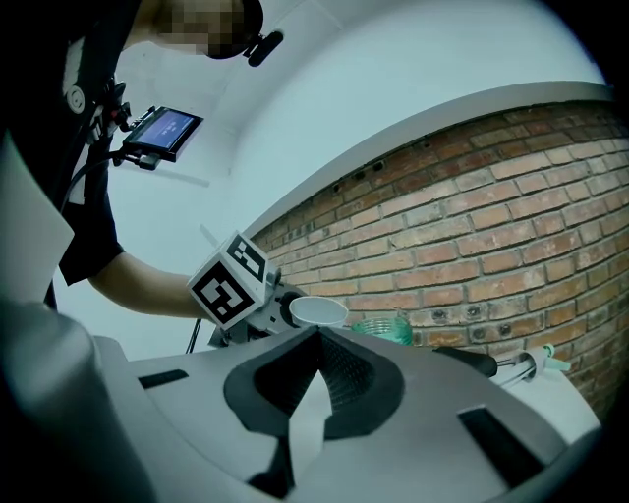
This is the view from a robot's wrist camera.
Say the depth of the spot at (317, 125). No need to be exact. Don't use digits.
nineteen inches
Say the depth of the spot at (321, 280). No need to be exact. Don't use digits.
twenty-four inches
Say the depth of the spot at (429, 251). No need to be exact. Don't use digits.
fourteen inches
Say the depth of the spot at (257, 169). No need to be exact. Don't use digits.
thirty-two inches
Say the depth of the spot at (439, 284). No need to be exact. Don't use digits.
thirteen inches
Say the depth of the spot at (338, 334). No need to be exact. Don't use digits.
four inches
